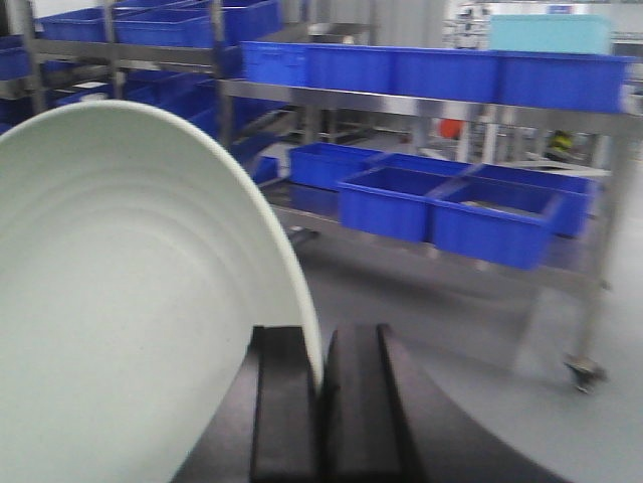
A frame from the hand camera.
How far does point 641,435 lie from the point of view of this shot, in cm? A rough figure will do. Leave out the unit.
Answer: 149
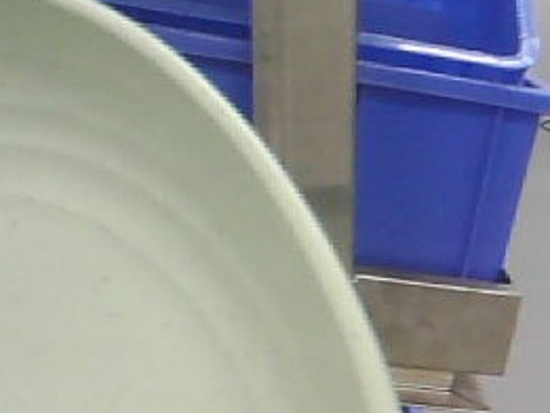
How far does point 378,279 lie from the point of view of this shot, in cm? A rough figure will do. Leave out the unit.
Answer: 73
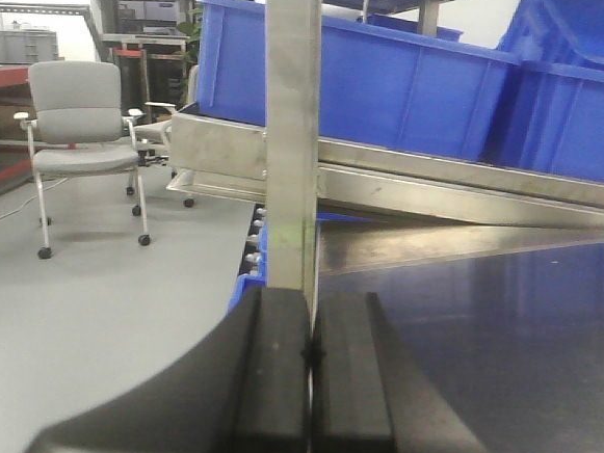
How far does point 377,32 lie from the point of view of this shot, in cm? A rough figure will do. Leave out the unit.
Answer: 71
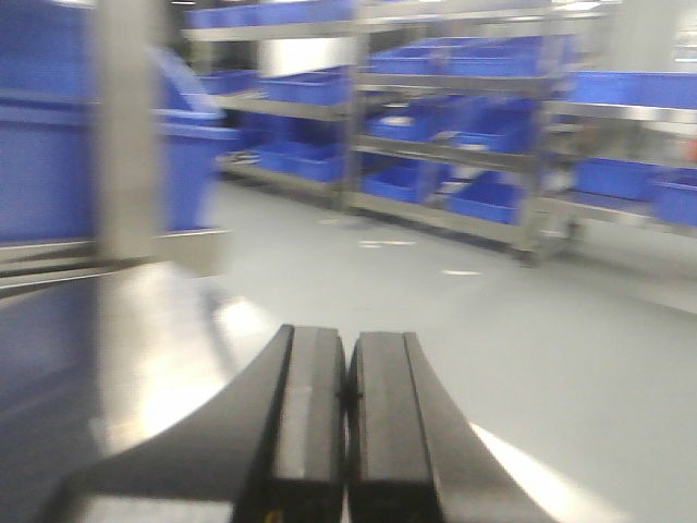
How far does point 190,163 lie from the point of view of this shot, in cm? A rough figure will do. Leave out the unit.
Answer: 73
